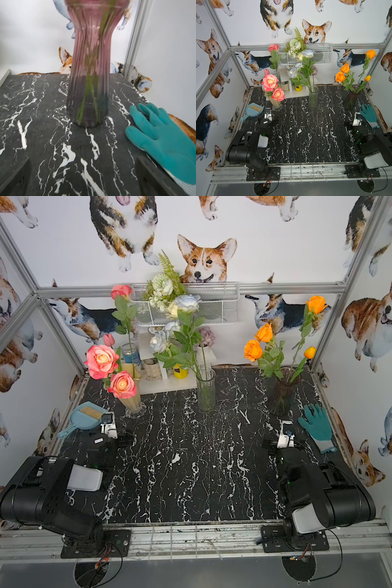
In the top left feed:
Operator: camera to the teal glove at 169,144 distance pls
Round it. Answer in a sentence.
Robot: The camera is 21 cm from the teal glove at 169,144.
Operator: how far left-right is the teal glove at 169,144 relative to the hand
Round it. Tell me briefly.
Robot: Probably 16 cm to the right.
